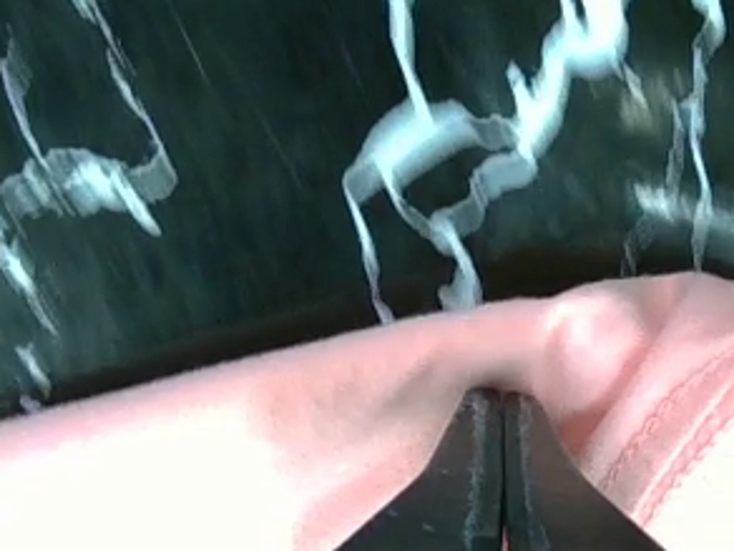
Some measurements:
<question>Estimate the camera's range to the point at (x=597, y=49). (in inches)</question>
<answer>5.7 inches.</answer>
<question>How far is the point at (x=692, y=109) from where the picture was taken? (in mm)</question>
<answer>148 millimetres.</answer>
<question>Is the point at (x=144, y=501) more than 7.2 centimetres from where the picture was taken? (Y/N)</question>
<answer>Y.</answer>
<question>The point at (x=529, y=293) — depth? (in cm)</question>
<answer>15.1 centimetres.</answer>
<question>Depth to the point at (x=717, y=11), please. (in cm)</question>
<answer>14.5 centimetres.</answer>
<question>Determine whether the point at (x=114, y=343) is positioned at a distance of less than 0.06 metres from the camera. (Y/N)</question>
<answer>N.</answer>
